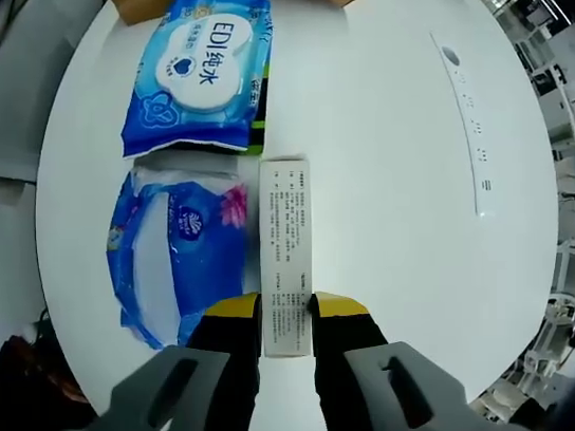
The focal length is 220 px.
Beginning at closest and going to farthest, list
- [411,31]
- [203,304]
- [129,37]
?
1. [203,304]
2. [129,37]
3. [411,31]

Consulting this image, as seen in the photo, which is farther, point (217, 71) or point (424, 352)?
point (424, 352)

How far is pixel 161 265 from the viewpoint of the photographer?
11.5 cm

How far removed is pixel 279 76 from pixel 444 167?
203mm

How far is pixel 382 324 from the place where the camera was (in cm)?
19.3

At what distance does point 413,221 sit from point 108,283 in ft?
1.020

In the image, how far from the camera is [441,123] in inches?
8.01

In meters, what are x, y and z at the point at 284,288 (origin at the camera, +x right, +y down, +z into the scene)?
(-0.001, 0.039, 0.114)

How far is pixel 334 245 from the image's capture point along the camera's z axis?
0.611 feet

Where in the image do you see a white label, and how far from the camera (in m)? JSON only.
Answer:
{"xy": [201, 75], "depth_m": 0.135}

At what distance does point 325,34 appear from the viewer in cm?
18.7

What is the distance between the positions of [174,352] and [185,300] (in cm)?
5.6

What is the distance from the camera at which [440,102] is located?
0.205 meters

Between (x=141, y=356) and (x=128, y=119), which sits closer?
(x=128, y=119)

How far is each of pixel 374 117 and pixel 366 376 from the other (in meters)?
0.211

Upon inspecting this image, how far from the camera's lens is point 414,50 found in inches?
7.99

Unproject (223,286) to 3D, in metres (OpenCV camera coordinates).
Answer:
(-0.038, 0.044, 0.127)

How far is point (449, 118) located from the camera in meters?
0.206
